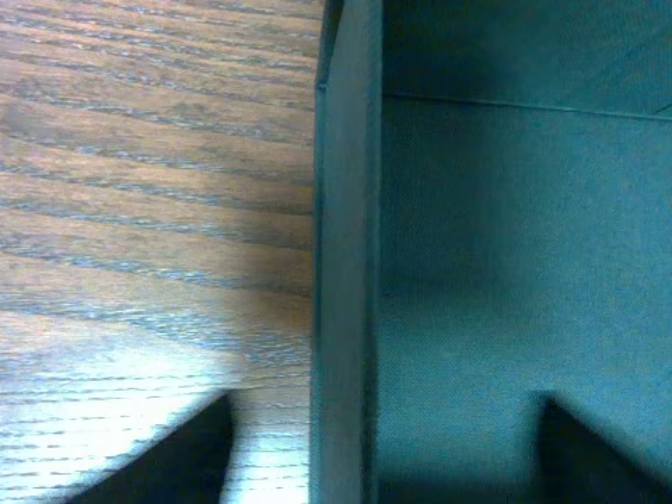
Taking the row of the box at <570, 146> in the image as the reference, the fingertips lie below it.
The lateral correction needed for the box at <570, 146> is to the right.
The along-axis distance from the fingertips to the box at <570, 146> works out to 8.9 cm.
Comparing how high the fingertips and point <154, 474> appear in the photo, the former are higher.
